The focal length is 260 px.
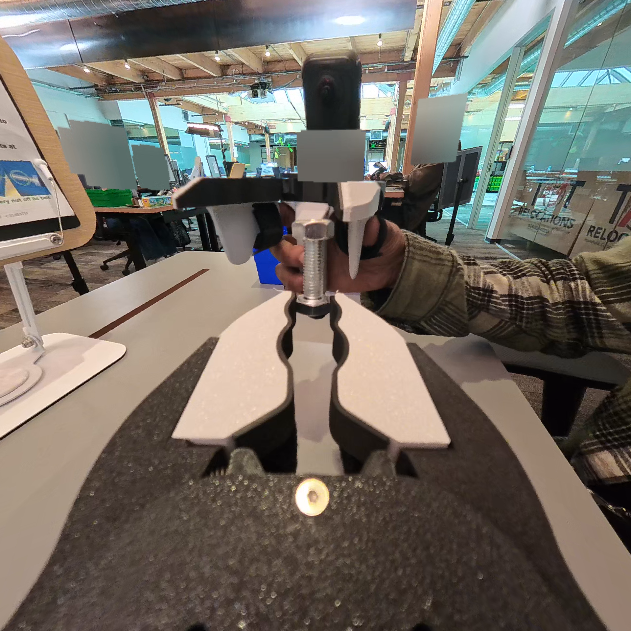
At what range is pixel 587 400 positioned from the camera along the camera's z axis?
104.3 cm

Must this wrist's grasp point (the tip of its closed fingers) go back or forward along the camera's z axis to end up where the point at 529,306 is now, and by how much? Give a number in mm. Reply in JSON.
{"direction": "forward", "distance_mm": 161}

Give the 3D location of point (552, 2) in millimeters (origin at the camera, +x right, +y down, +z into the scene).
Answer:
(2484, -3284, 2777)

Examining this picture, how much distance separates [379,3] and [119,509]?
4.758 meters

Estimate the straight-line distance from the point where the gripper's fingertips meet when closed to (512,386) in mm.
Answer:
300

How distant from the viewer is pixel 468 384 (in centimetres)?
31.4

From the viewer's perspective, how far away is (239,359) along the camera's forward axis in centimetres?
8.5

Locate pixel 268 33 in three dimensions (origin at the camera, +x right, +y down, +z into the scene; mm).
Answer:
(-601, -3626, 3398)

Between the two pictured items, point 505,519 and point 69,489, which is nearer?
point 505,519

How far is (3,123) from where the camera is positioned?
0.909 feet

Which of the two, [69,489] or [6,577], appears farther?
[69,489]

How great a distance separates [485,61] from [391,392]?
6461 millimetres

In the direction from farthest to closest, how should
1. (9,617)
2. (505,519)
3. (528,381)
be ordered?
1. (528,381)
2. (9,617)
3. (505,519)

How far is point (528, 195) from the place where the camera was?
3.326 metres

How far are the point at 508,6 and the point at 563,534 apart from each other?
617.4 cm

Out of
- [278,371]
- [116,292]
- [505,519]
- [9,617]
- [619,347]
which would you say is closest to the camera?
[505,519]

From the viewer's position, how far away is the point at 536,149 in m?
3.178

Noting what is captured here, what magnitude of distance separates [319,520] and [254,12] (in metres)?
5.037

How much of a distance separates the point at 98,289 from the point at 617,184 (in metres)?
3.597

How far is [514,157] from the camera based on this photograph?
3.304m

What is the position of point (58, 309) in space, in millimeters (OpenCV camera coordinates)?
(-481, -12, 495)

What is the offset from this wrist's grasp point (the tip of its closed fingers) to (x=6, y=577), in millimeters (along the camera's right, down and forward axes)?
(-193, 175, 23)

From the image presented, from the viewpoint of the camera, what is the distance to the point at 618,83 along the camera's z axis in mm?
2327

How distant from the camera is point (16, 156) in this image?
28.5 centimetres

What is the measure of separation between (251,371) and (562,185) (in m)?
4.054

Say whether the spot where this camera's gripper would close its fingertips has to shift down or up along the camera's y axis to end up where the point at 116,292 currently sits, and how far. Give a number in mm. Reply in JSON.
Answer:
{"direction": "up", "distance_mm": 40}

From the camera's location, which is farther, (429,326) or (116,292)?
(116,292)
